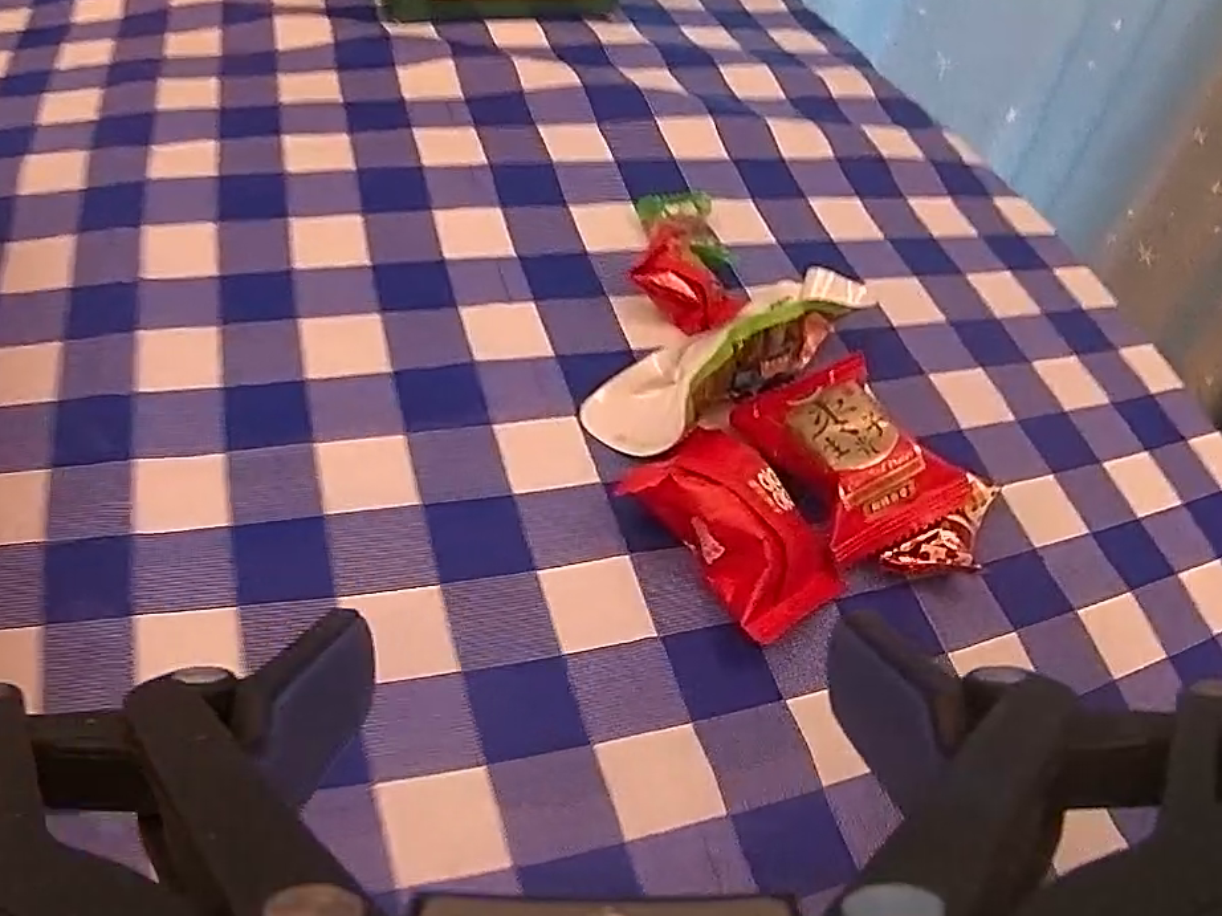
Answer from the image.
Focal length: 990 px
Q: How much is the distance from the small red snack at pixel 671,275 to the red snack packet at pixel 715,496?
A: ~102 millimetres.
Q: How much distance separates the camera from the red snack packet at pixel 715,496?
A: ~273 millimetres.
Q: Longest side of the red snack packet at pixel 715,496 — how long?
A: ~61 millimetres.
